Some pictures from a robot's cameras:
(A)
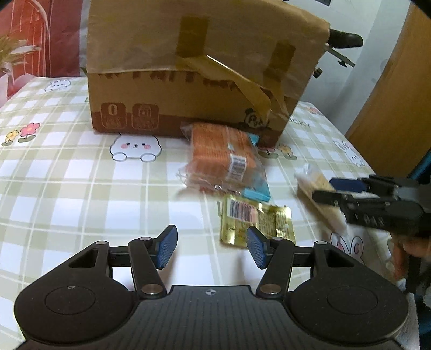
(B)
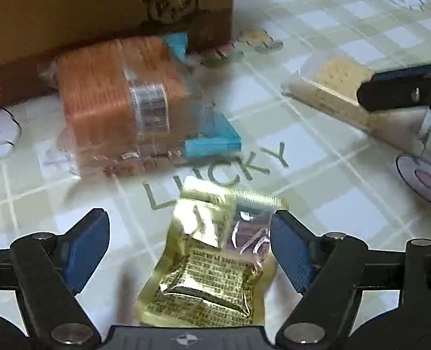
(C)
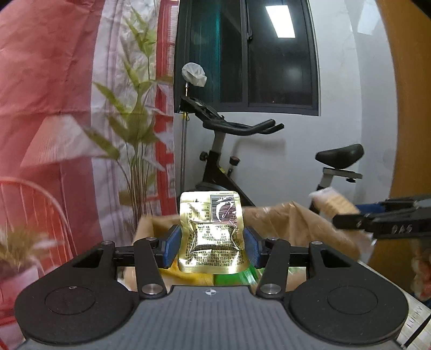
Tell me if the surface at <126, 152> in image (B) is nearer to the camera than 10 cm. no
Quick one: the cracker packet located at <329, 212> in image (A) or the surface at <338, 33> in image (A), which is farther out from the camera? surface at <338, 33> in image (A)
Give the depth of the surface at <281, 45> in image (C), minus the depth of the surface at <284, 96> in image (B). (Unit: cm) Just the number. 81.4
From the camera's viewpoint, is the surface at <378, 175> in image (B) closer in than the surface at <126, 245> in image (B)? no
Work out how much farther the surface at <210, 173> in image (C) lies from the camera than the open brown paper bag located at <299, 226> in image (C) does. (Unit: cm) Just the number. 71.1
